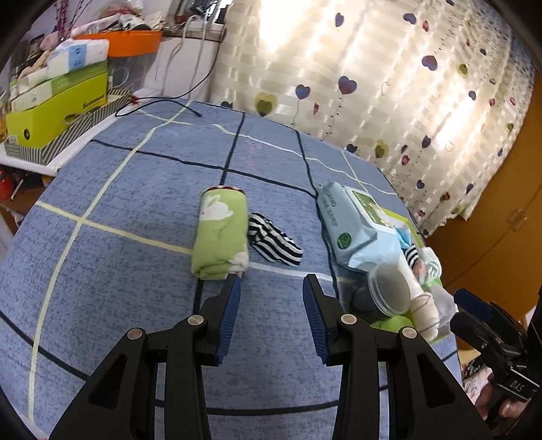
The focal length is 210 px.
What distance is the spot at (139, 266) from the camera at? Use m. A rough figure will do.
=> Depth: 0.18 m.
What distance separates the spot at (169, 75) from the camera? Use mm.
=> That's 498 mm.
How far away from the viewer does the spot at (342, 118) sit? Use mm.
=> Somewhere near 620 mm.
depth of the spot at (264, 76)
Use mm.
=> 475 mm from the camera.
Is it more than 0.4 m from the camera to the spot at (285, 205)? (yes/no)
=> No.
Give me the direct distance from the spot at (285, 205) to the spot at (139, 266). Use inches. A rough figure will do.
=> The distance is about 9 in.
